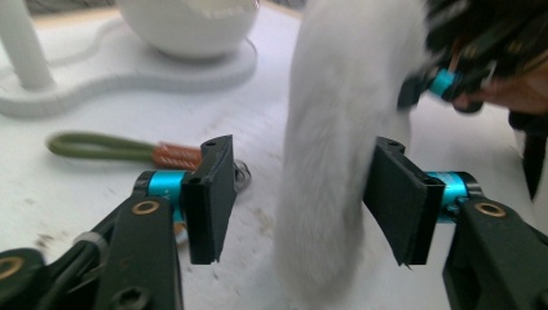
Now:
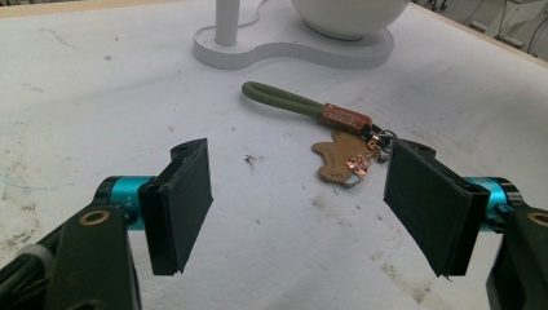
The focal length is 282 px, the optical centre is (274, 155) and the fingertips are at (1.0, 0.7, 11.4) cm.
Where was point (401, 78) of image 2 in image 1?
[265, 92]
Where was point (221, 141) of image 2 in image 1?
[6, 222]
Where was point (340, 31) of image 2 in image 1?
[195, 53]
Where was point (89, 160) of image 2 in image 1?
out of view
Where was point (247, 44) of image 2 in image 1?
[70, 85]
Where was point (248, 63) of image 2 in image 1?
[72, 106]
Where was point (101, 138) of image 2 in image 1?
out of view
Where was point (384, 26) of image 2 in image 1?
[243, 38]
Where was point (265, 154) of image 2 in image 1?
[70, 227]
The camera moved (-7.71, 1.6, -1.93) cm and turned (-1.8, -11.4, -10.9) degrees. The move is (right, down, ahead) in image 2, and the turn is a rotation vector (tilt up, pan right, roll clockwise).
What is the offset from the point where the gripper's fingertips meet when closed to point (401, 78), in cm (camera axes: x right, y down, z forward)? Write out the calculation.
Match in image 1: (265, 92)
Lens distortion: small
Corrected for the turn = (265, 92) rotated by (1.8, 11.4, 10.9) degrees = (335, 86)
Parallax in x = 335 - 401 = -66 px
Pixels from centre = 335 - 274 = 61 px
Depth = (focal length * move right - pixels from centre * move ahead) / parallax = (282 * (-7.71) - 61 * (-1.93)) / (-66) = (-2174.22 - (-117.73)) / (-66) = -2056.49 / (-66) = 31.2 cm
Right of the camera = (x - centre x) * depth / focal length = (401 - 274) * 31.2 / 282 = 14.1 cm
Down from the camera = (y - centre y) * depth / focal length = (78 - 155) * 31.2 / 282 = -8.5 cm
Offset = (right, down, depth) - fingertips = (14.1, -8.5, 31.2) - (1.0, 0.7, 11.4) = (13.1, -9.2, 19.8) cm
Between the fingers? no
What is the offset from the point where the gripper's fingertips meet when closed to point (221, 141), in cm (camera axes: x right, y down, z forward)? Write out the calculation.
Match in image 1: (6, 222)
Lens distortion: small
Corrected for the turn = (6, 222) rotated by (1.8, 11.4, 10.9) degrees = (92, 164)
Parallax in x = 92 - 221 = -129 px
Pixels from centre = 92 - 274 = -182 px
Depth = (focal length * move right - pixels from centre * move ahead) / parallax = (282 * (-7.71) - (-182) * (-1.93)) / (-129) = (-2174.22 - 351.26) / (-129) = -2525.48 / (-129) = 19.6 cm
Right of the camera = (x - centre x) * depth / focal length = (221 - 274) * 19.6 / 282 = -3.7 cm
Down from the camera = (y - centre y) * depth / focal length = (141 - 155) * 19.6 / 282 = -1.0 cm
Offset = (right, down, depth) - fingertips = (-3.7, -1.0, 19.6) - (1.0, 0.7, 11.4) = (-4.7, -1.7, 8.2) cm
Between the fingers? no
